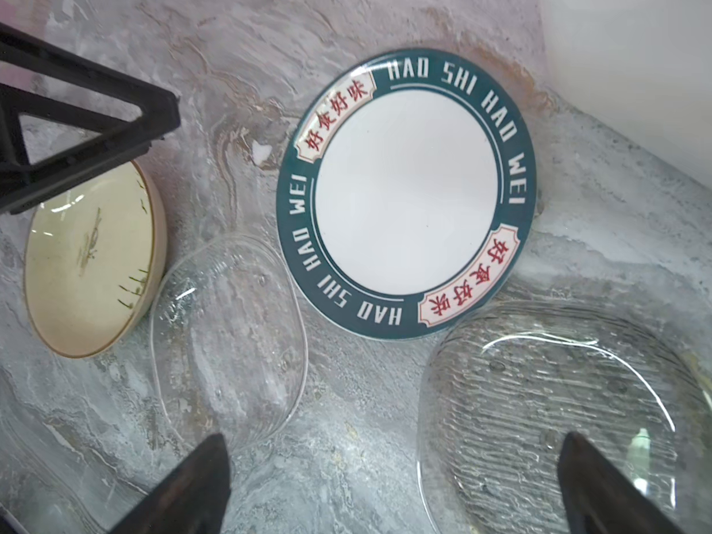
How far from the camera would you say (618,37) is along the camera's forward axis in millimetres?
130

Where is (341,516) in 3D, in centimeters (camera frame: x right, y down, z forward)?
(-0.8, 15.5, 27.4)

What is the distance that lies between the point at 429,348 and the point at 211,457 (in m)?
0.178

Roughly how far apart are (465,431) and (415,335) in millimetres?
63

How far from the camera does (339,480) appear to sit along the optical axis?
0.276 m

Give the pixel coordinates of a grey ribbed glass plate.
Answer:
(568, 422)

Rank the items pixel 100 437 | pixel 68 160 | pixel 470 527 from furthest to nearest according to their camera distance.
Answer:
1. pixel 100 437
2. pixel 470 527
3. pixel 68 160

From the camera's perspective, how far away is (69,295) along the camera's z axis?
0.406 metres

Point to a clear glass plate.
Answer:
(230, 341)

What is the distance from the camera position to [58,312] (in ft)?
1.298

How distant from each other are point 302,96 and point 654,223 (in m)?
0.258

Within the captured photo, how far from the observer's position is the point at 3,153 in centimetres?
14.3

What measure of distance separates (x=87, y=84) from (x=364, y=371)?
0.209m

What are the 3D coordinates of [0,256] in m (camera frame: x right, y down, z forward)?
(-0.414, -0.014, 0.491)

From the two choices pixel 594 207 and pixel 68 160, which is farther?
pixel 594 207

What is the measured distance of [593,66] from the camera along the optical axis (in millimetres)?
161

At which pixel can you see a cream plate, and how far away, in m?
[92,262], 0.401 m

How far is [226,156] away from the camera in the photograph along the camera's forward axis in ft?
1.122

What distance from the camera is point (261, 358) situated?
1.023ft

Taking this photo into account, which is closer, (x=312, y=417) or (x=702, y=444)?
(x=702, y=444)
